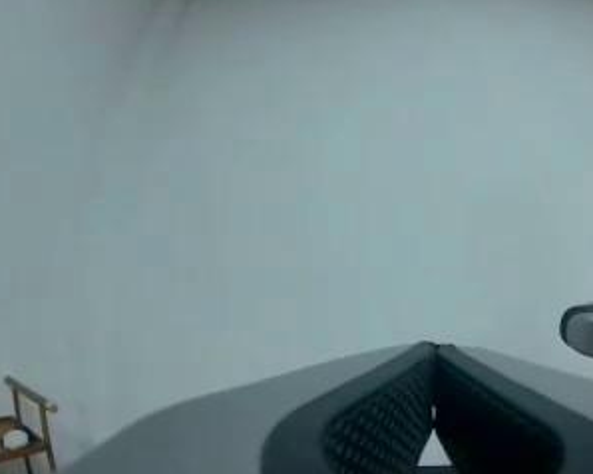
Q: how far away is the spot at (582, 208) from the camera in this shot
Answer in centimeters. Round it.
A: approx. 62 centimeters
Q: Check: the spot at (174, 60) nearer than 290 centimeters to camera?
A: yes
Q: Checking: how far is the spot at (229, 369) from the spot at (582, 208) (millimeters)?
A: approx. 1209 millimeters
